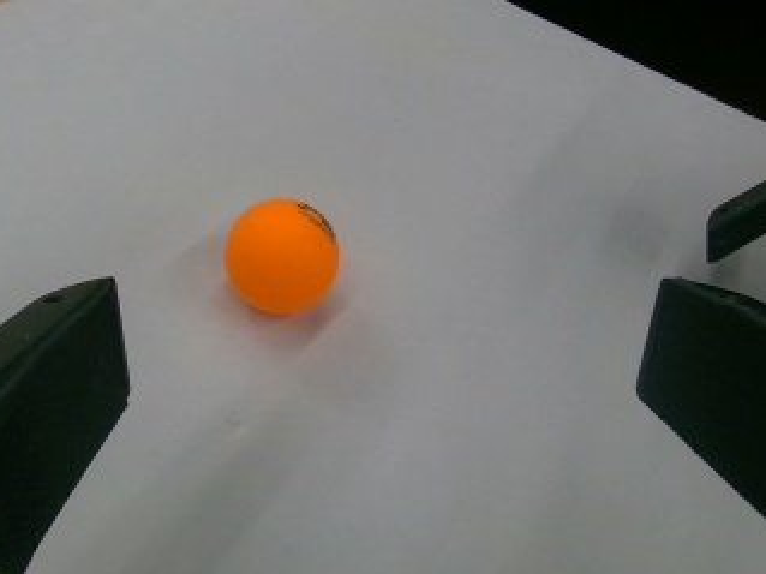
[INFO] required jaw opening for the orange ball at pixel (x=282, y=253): 0.038 meters
